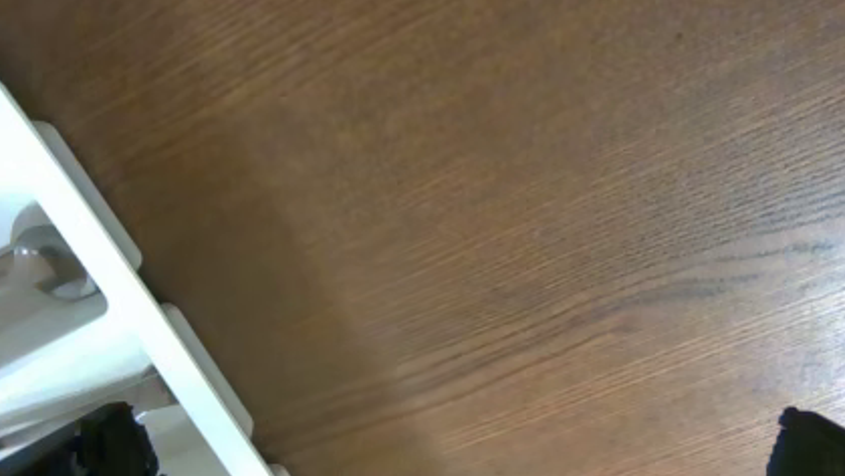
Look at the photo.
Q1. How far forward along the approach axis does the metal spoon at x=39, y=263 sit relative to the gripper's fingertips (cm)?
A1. ~20.4 cm

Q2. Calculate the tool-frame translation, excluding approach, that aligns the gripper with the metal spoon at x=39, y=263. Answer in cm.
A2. 20.6 cm left / 9.0 cm down

